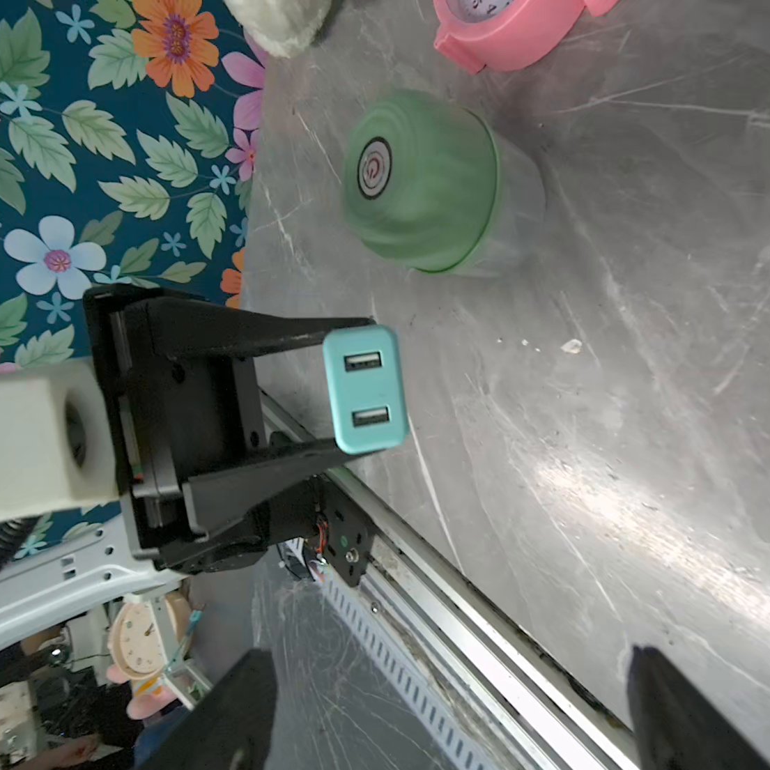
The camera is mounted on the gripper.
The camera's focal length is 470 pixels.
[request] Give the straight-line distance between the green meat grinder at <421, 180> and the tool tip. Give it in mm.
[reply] The green meat grinder at <421, 180> is 213 mm away.
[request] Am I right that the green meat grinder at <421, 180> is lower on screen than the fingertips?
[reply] No.
